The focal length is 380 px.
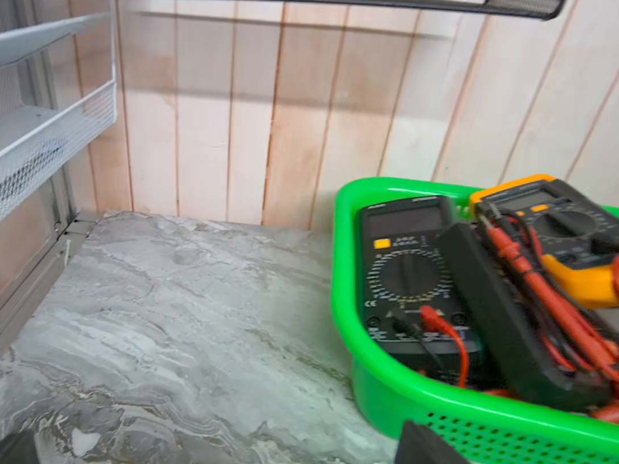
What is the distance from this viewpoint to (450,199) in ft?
1.275

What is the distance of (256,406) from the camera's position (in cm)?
30.4

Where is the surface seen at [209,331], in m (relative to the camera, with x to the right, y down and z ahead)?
(-0.096, 0.088, 0.353)

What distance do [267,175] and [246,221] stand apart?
0.070 metres

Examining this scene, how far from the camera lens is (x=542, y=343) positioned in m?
0.259

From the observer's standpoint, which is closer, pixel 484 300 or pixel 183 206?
pixel 484 300

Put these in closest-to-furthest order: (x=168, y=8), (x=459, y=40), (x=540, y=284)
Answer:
(x=540, y=284), (x=168, y=8), (x=459, y=40)

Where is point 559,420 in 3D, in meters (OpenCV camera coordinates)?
(0.122, 0.089, 0.234)

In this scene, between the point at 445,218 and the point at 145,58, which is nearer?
the point at 445,218

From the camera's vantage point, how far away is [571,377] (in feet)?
0.829

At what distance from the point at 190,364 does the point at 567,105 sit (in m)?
0.472

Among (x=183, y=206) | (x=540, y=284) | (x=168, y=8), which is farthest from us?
(x=183, y=206)

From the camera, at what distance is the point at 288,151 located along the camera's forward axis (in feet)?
1.603

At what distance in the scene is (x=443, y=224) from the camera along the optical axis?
36.4 cm

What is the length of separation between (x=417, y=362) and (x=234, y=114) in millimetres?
319

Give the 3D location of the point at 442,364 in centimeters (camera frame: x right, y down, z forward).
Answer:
(8.0, 8.0, 27.6)

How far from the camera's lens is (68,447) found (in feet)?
0.798

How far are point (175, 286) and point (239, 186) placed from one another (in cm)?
16.7

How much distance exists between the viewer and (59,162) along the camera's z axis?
29.1 cm

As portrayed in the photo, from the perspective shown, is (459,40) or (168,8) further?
(459,40)

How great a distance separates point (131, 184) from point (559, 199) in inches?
17.90

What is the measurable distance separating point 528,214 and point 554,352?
0.428 ft

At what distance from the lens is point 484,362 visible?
0.949ft
